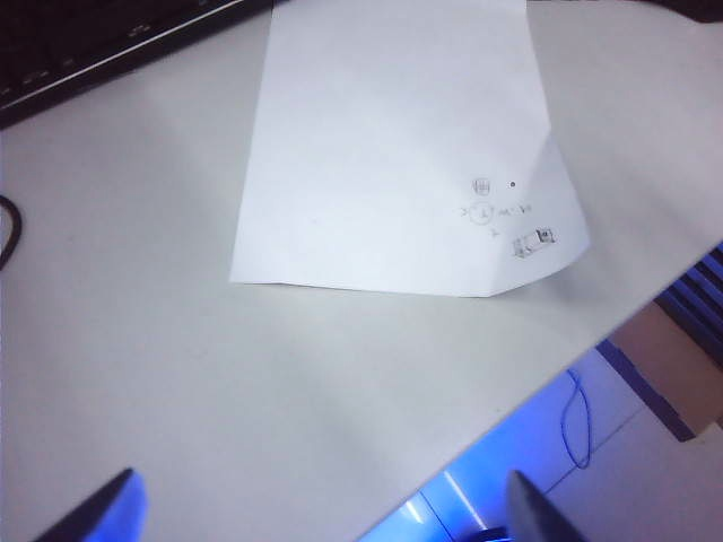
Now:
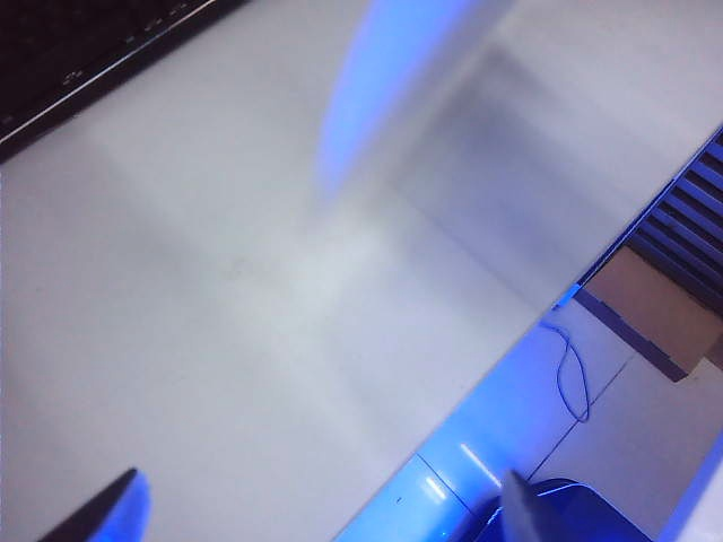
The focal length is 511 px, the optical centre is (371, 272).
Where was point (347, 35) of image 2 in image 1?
[419, 33]
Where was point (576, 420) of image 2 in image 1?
[575, 465]
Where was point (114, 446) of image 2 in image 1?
[125, 414]
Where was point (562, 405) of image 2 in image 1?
[562, 448]
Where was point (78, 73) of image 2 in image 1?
[146, 28]
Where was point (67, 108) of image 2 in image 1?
[127, 62]
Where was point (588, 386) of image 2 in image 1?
[591, 433]
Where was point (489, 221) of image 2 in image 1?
[545, 242]
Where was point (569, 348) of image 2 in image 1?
[578, 391]
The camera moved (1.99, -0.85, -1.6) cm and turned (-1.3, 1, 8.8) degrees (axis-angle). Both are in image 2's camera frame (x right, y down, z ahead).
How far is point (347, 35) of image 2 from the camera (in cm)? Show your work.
Match in image 1: (419, 33)
Lens distortion: small
Corrected for the turn = (419, 33) rotated by (1.3, -1, -8.8) degrees = (372, 15)
Parallax in x = 372 − 347 = 25 px
Pixels from centre = 372 − 371 = 1 px
Depth = (focal length × move right − pixels from centre × move ahead) / parallax = (511 × 1.99 − 1 × (-1.6)) / 25 = (1016.89 − (-1.6)) / 25 = 1018.49 / 25 = 40.7 cm
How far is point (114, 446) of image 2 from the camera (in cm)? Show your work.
Match in image 1: (125, 414)
Lens distortion: small
Corrected for the turn = (125, 414) rotated by (1.3, -1, -8.8) degrees = (140, 439)
Parallax in x = 140 − 114 = 26 px
Pixels from centre = 140 − 371 = -231 px
Depth = (focal length × move right − pixels from centre × move ahead) / parallax = (511 × 1.99 − (-231) × (-1.6)) / 26 = (1016.89 − 369.6) / 26 = 647.29 / 26 = 24.9 cm
